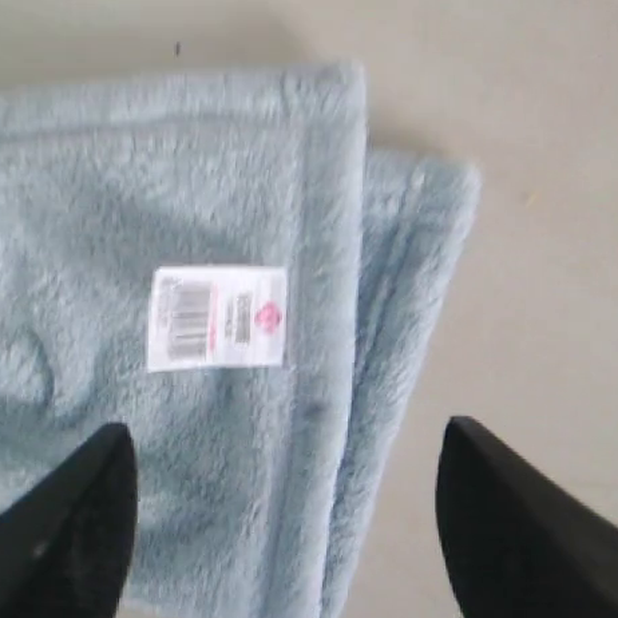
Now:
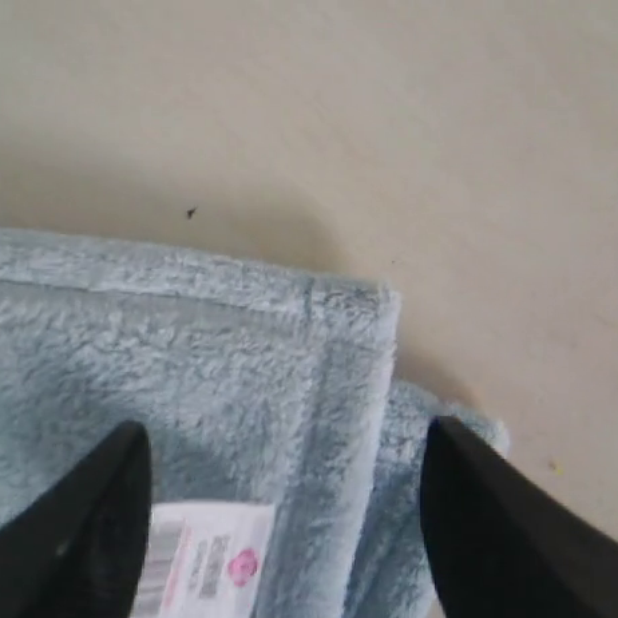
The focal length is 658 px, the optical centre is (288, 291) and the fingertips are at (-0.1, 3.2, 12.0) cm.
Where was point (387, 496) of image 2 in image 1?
[383, 251]
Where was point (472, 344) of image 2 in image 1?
[436, 101]
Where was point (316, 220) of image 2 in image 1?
[284, 25]
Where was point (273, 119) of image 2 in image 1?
out of view
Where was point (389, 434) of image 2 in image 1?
[374, 193]
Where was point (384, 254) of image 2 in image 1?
[347, 37]
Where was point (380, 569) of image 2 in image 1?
[385, 306]
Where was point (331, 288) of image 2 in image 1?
[301, 77]
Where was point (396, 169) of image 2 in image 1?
out of view
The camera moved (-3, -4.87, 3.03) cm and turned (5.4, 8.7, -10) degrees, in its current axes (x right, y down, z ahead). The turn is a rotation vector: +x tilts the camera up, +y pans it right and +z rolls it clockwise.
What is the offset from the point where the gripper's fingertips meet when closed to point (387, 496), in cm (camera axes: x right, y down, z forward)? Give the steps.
Same point in image 1: (383, 251)
Lens distortion: small
Without the rotation = (383, 251) rotated by (-5.4, -8.7, 10) degrees = (283, 321)
Disparity in y = 321 − 496 = -175 px
Pixels from centre = 321 − 291 = 30 px
Depth = (focal length × move down − pixels from centre × move ahead) / disparity = (658 × (-4.87) − 30 × 3.03) / (-175) = (-3204.46 − 90.9) / (-175) = -3295.36 / (-175) = 18.8 cm
Right of the camera = (x − centre x) × depth / focal length = (387 − 288) × 18.8 / 658 = 2.8 cm
Down from the camera = (y − centre y) × depth / focal length = (496 − 291) × 18.8 / 658 = 5.9 cm
Offset = (right, down, depth) − fingertips = (2.8, 5.9, 18.8) − (-0.1, 3.2, 12.0) = (2.9, 2.7, 6.8) cm
Is that point where the fingertips would close? no
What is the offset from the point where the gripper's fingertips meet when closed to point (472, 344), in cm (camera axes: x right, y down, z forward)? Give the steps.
Same point in image 1: (436, 101)
Lens distortion: small
Without the rotation = (436, 101) rotated by (-5.4, -8.7, 10) degrees = (356, 189)
Disparity in y = 189 − 344 = -155 px
Pixels from centre = 189 − 291 = -102 px
Depth = (focal length × move down − pixels from centre × move ahead) / disparity = (658 × (-4.87) − (-102) × 3.03) / (-155) = (-3204.46 − (-309.06)) / (-155) = -2895.4 / (-155) = 18.7 cm
Right of the camera = (x − centre x) × depth / focal length = (472 − 288) × 18.7 / 658 = 5.2 cm
Down from the camera = (y − centre y) × depth / focal length = (344 − 291) × 18.7 / 658 = 1.5 cm
Offset = (right, down, depth) − fingertips = (5.2, 1.5, 18.7) − (-0.1, 3.2, 12.0) = (5.3, -1.7, 6.7) cm
Is that point where the fingertips would close? no
